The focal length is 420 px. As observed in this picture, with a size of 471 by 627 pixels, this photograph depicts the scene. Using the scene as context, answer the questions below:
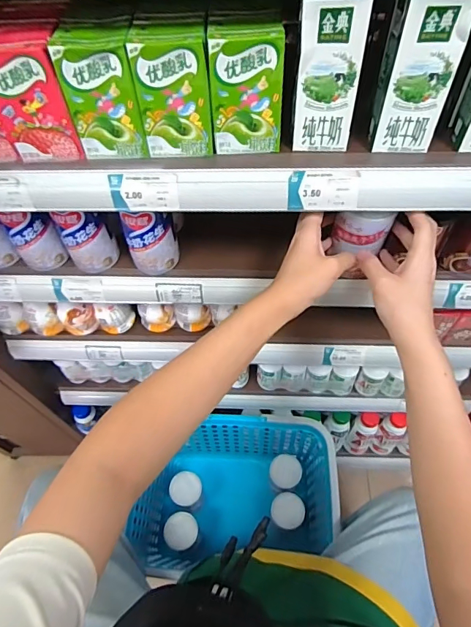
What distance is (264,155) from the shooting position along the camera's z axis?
1.405 ft

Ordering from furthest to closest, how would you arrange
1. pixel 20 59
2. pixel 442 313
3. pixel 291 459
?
1. pixel 291 459
2. pixel 442 313
3. pixel 20 59

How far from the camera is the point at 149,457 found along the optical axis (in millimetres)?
359

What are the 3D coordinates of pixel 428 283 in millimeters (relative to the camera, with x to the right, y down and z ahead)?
(193, -30, 416)

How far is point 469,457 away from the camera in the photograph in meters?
0.37

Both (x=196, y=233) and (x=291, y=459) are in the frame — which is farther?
(x=291, y=459)

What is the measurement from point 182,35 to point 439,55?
0.22 meters

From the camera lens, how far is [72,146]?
1.382 feet

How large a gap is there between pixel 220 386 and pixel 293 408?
0.57 meters

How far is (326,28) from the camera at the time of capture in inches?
13.41

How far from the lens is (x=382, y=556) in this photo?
62.7cm

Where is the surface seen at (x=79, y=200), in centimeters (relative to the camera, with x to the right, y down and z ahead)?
(-16.5, -12.0, 44.3)

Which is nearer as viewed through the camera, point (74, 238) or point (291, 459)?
point (74, 238)

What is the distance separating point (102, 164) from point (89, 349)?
0.37 metres

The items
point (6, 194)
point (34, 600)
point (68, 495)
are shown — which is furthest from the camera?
point (6, 194)

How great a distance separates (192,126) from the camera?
1.324 ft

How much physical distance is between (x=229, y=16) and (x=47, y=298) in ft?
1.45

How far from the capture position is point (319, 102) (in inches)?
15.27

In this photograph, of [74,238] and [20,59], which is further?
[74,238]

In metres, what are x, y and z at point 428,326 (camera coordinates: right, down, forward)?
(0.190, 0.013, 0.411)

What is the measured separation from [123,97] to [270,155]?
150 millimetres

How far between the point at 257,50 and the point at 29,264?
0.40m

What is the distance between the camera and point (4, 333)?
2.304ft
